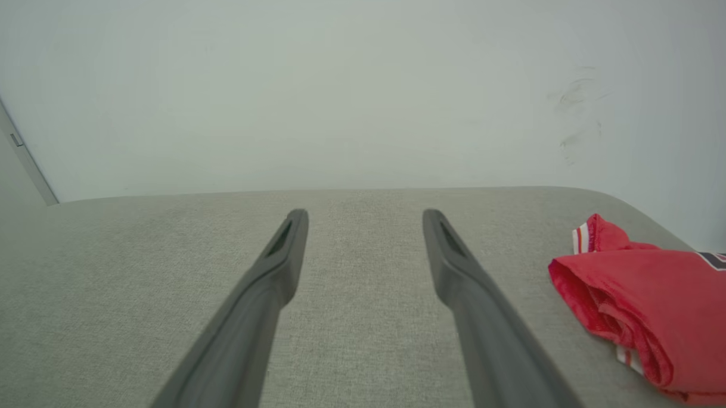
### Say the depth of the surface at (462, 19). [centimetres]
The depth is 52.9cm.

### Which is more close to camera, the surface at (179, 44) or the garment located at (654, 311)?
The nearer one is the garment located at (654, 311).

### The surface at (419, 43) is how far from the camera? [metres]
Estimated at 0.555m.

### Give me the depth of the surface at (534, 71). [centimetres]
Approximately 55.4cm.

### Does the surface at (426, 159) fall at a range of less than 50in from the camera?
Yes.

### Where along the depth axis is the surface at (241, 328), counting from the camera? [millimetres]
63mm or so.

